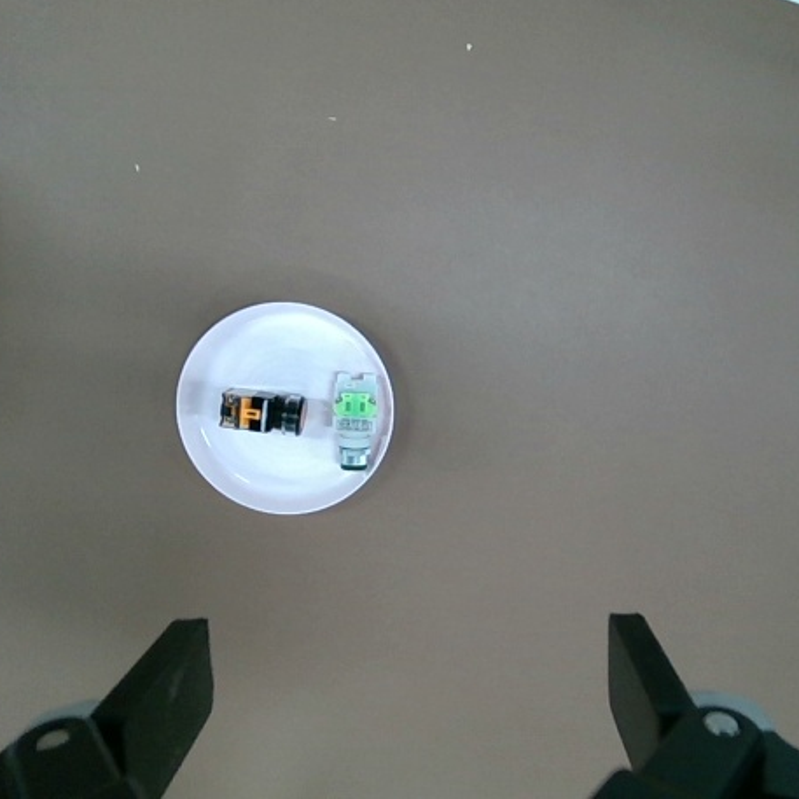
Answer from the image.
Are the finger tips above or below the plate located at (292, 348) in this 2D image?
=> Below.
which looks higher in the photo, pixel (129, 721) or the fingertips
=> The fingertips.
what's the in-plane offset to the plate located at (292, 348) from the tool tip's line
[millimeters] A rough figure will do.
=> Left: 123 mm; up: 40 mm.
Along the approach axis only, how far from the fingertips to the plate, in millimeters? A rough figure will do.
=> 427 mm.
